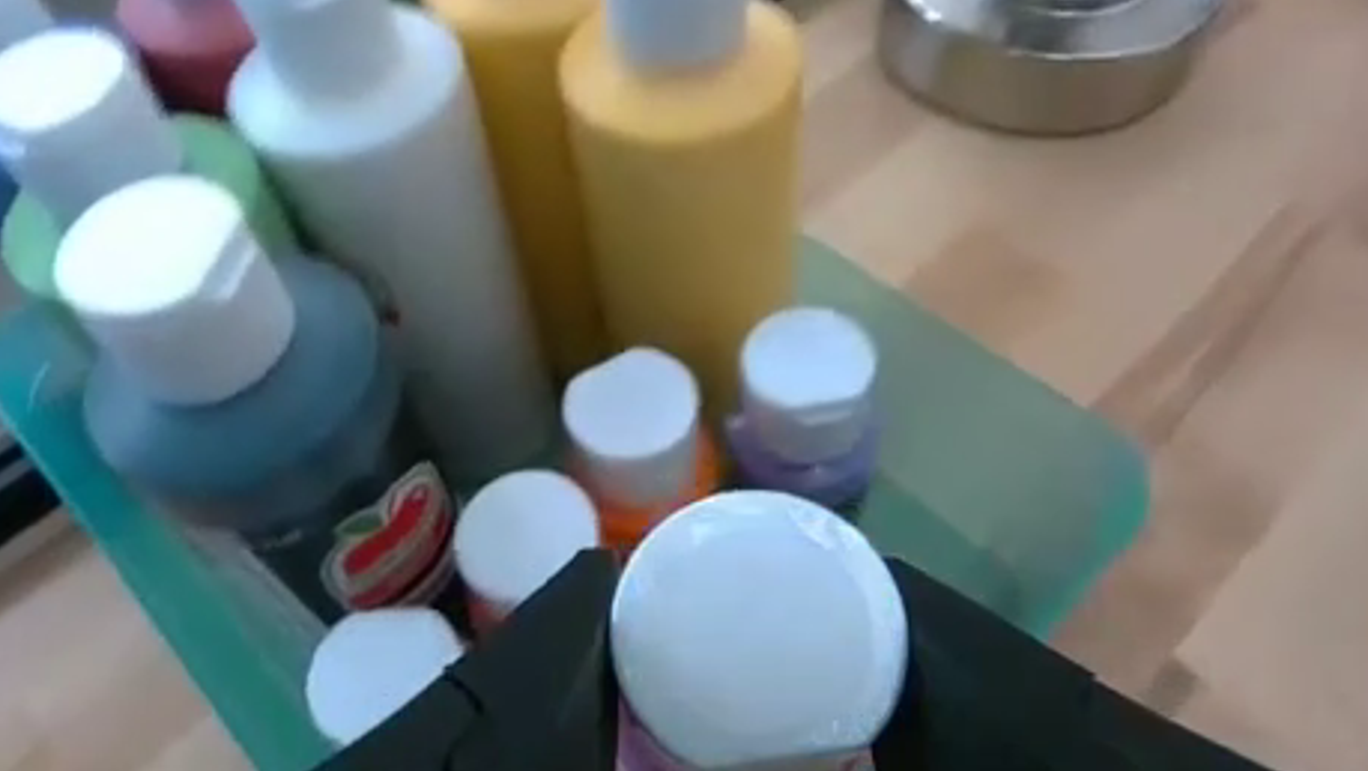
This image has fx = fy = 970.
Between the green tray at (1011, 491) and the white cap at (168, 282), the nearer to the camera turns out to be the white cap.
The white cap at (168, 282) is approximately 2.5 centimetres in width.
Measured point to point, the pink bottle at (168, 25) and the green tray at (1011, 491) are 24.9 centimetres apart.
